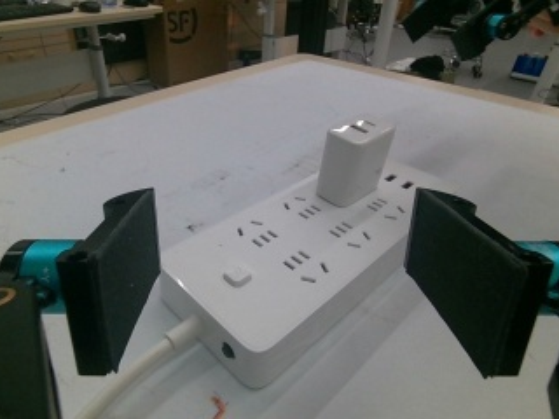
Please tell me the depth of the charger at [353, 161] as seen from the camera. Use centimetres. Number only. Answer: 24.2
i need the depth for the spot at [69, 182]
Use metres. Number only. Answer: 0.323
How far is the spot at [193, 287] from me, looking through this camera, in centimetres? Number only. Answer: 19.3
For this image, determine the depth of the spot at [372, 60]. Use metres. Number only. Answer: 2.456
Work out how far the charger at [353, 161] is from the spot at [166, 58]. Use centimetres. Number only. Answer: 267.5
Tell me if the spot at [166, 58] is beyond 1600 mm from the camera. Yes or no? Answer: Yes.
